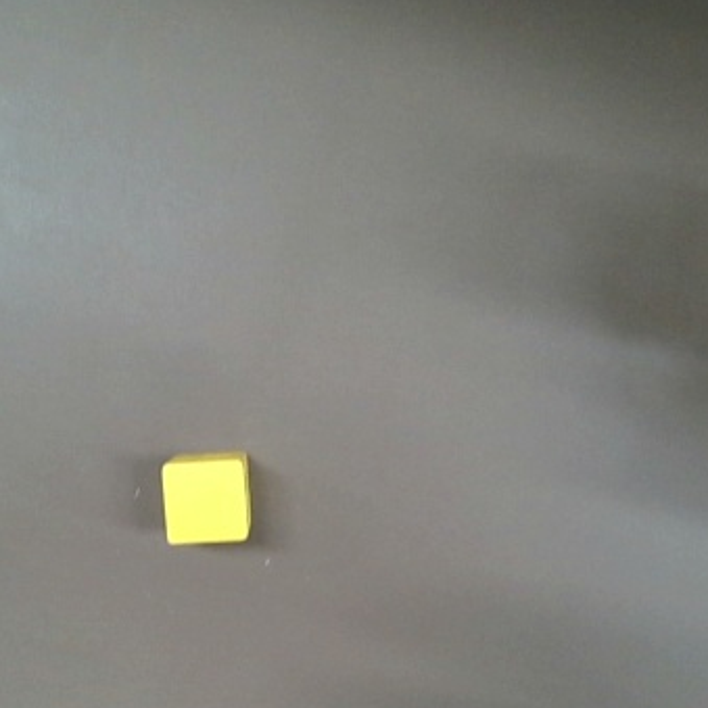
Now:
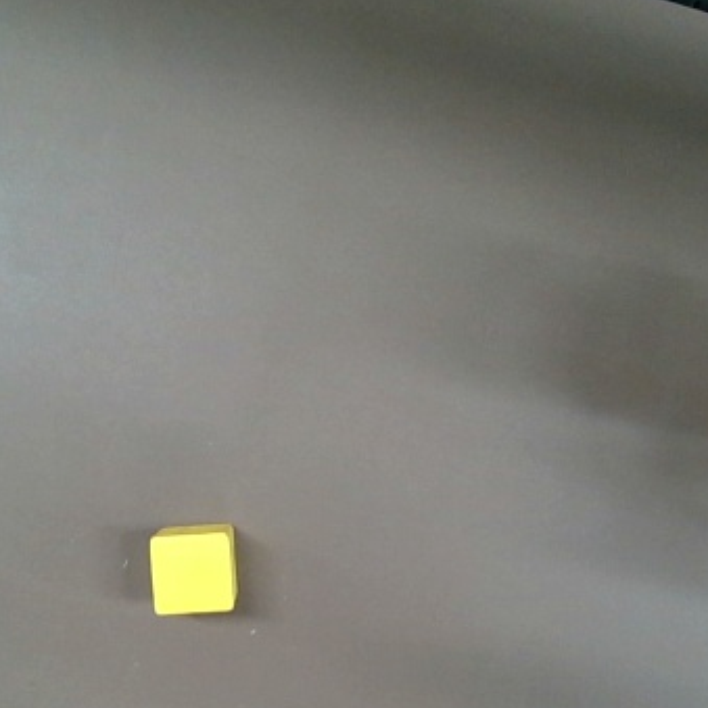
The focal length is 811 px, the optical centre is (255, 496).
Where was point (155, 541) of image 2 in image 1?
[167, 470]
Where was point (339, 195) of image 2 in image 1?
[359, 104]
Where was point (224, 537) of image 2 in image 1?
[238, 465]
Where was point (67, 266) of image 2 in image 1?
[74, 182]
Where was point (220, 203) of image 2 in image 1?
[233, 114]
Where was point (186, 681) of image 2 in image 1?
[200, 612]
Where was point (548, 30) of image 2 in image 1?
out of view
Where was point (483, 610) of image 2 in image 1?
[502, 541]
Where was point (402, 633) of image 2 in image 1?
[418, 564]
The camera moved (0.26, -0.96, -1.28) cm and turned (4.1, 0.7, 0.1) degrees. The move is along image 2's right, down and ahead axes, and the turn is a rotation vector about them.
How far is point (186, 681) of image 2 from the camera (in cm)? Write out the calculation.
Same point in image 1: (200, 612)
Lens distortion: small
Without the rotation = (200, 612) rotated by (-4.1, -0.7, -0.1) degrees = (190, 672)
Shift in y = 672 - 681 = -9 px, too small to triangulate
Depth by eye ≈ 55.7 cm
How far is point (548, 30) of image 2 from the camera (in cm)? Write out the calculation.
Same point in image 1: out of view, so can't triangulate
Depth by eye ≈ 51.3 cm
